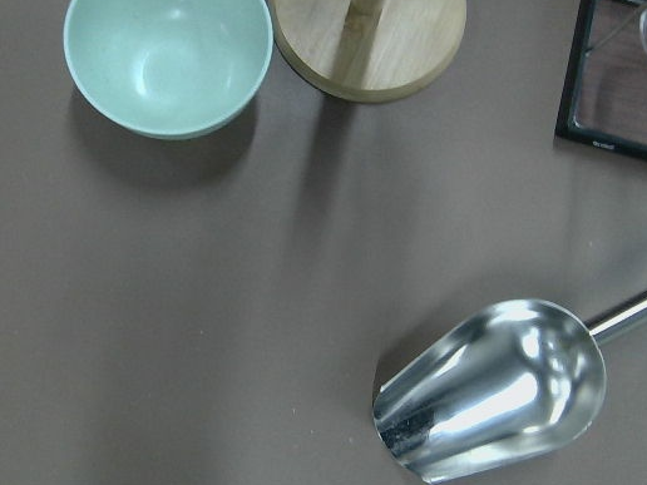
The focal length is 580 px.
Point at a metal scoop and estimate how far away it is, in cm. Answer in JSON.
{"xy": [510, 386], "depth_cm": 38.5}
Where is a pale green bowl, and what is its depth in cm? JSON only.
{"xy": [168, 29], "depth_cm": 41.7}
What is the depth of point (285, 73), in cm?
43.4
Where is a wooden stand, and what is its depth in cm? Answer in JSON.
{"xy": [369, 20], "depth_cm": 42.9}
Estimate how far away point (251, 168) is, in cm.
42.1
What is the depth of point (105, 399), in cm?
39.1
